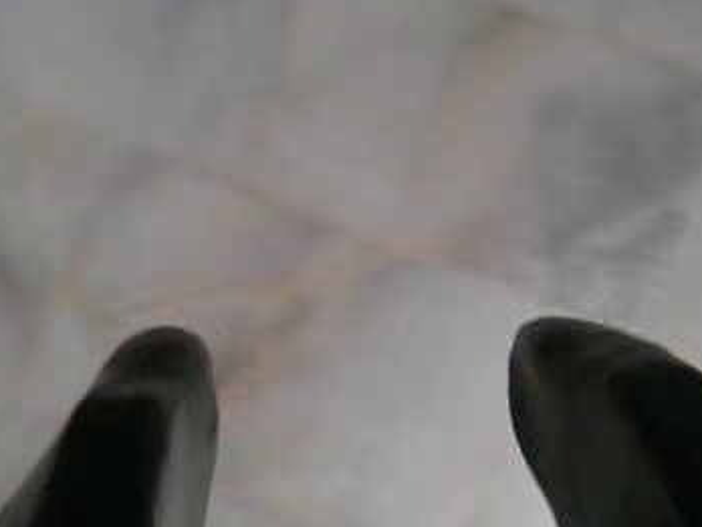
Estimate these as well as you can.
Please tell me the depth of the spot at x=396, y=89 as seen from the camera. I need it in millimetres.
783mm

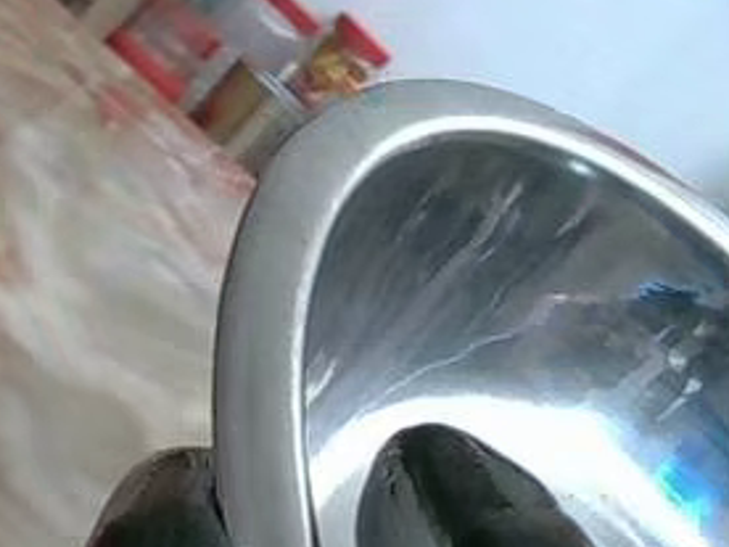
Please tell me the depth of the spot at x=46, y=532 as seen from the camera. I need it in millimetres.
269mm

